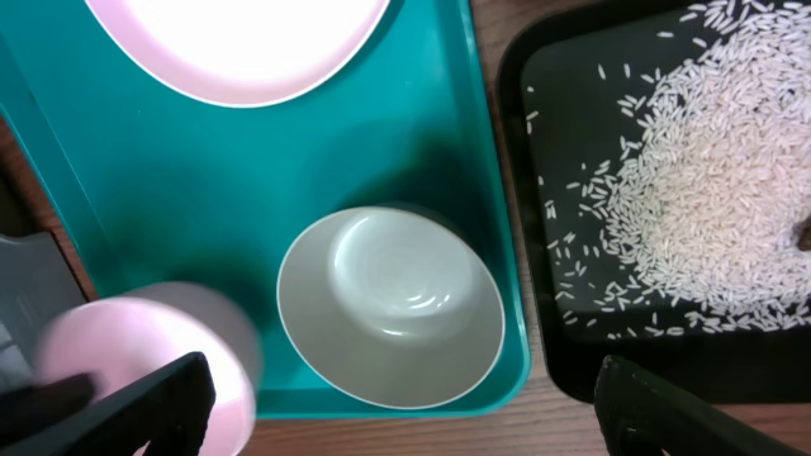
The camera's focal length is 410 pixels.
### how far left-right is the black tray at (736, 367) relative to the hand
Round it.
right 18cm

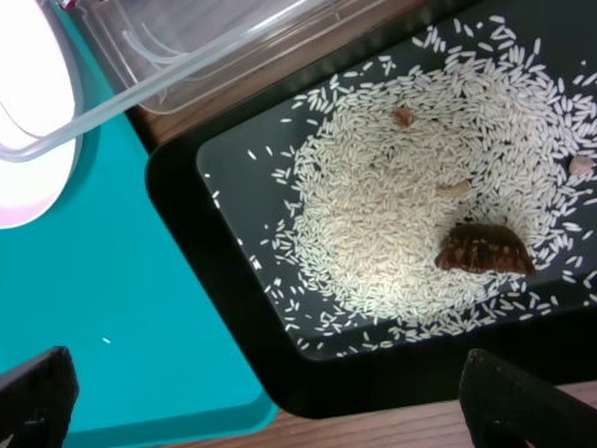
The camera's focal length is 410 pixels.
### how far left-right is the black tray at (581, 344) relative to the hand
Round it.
right 16cm

